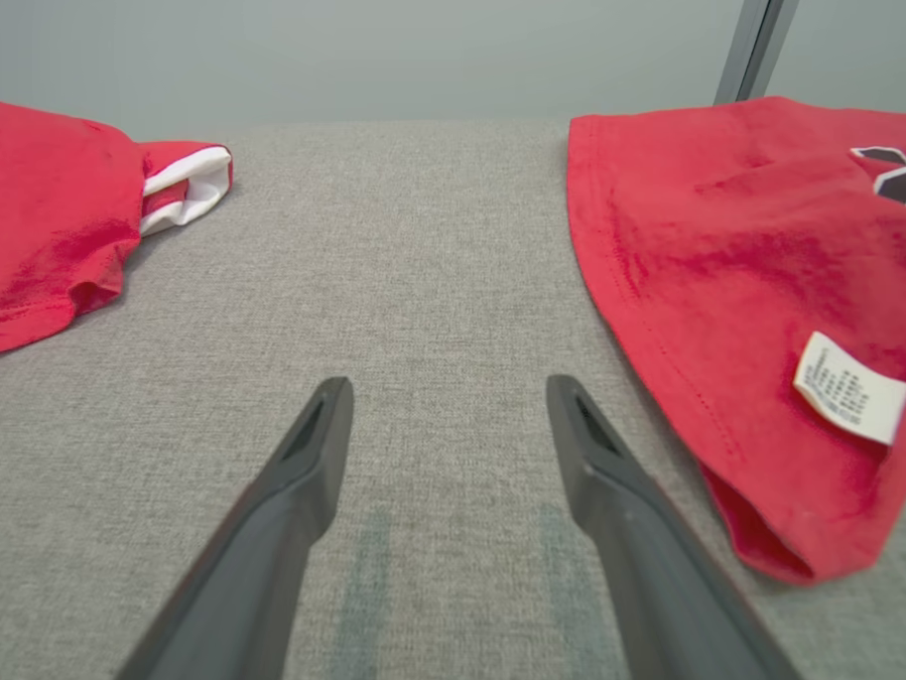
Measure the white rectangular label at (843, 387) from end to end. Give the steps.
Real span: about 3.2 cm
Edge pixels: (799, 361), (899, 420)
Apparent span = sqrt((899 - 799)^2 + (420 - 361)^2) = 116 px
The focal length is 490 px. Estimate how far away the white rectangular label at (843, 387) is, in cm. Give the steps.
Depth = focal length * real span / apparent span = 490 * 3.2 / 116 = 13.5 cm
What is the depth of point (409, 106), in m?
0.633
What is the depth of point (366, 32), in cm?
57.4
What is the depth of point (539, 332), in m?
0.179
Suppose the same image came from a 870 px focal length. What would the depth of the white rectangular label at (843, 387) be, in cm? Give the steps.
Depth = focal length * real span / apparent span = 870 * 3.2 / 116 = 24.0 cm
